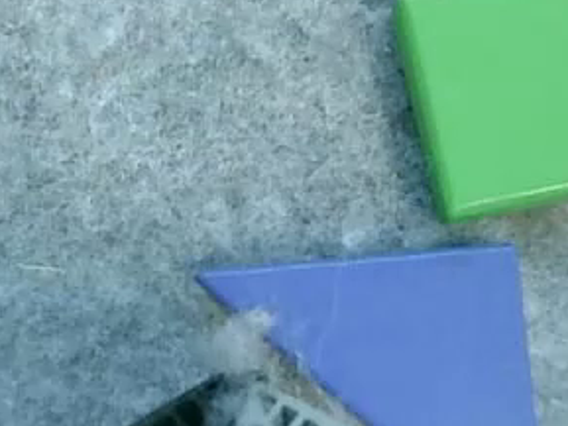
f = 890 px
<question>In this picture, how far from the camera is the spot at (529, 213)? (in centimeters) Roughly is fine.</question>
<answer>Roughly 14 centimeters.</answer>
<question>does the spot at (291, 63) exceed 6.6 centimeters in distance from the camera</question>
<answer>Yes.</answer>
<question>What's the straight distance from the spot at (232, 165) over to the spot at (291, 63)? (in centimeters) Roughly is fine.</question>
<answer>Roughly 2 centimeters.</answer>
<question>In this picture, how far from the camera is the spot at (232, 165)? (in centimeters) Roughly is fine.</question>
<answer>Roughly 14 centimeters.</answer>
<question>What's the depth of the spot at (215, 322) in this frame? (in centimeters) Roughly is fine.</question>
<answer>Roughly 14 centimeters.</answer>
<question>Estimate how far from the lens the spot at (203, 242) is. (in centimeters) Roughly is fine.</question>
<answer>Roughly 14 centimeters.</answer>
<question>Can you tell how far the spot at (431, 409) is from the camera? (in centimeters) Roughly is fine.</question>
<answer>Roughly 12 centimeters.</answer>
